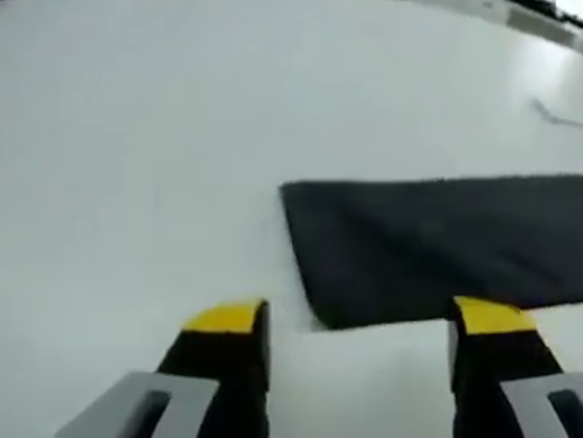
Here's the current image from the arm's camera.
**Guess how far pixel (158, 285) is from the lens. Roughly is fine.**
The photo places pixel (158, 285) at a depth of 14cm.

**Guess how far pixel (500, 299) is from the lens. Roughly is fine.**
The photo places pixel (500, 299) at a depth of 14cm.

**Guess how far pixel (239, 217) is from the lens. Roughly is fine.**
The photo places pixel (239, 217) at a depth of 17cm.

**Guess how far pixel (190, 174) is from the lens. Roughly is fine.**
The photo places pixel (190, 174) at a depth of 19cm.

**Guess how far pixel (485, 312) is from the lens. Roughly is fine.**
The photo places pixel (485, 312) at a depth of 9cm.

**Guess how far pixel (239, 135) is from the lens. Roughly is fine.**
The photo places pixel (239, 135) at a depth of 22cm.

